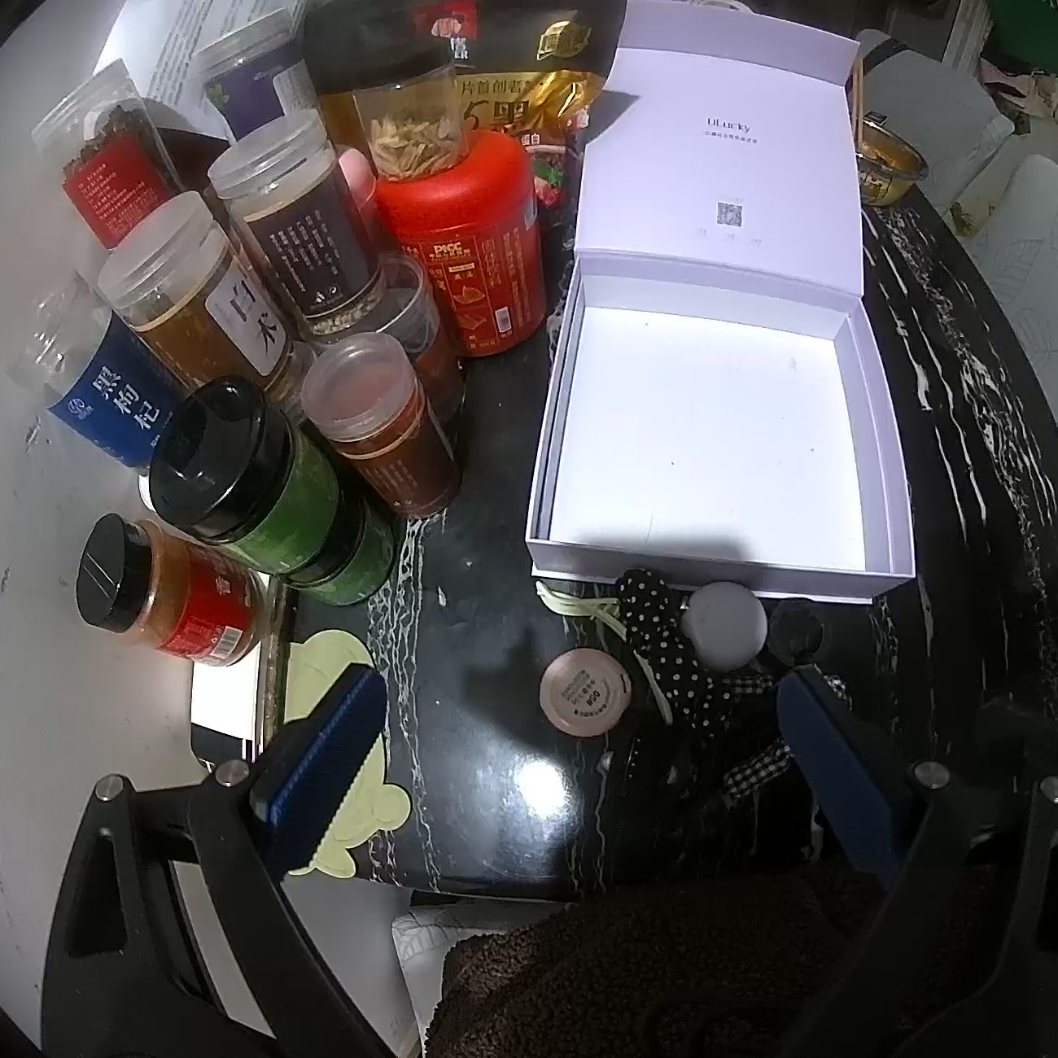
Query: Of the pink round compact and the green jar @ (249, 473), how many sit further left in the photo than the green jar @ (249, 473): one or none?
Result: none
Query: Is more or less of the checked scrunchie found on the photo's right half than on its left half?
Result: more
Query: Which vertical line of a 3x3 composition grid lies closer to the green jar @ (249, 473): right or left?
Result: left
Query: In image coordinates where x increases rightward, what sign, negative or positive, does the horizontal displacement from the pink round compact to the small black jar @ (795, 631) have?
Result: positive
Query: If you tore the picture into two strips with a vertical tear separating the red canister from the checked scrunchie, which strip would the red canister be on, the left or right strip?
Result: left
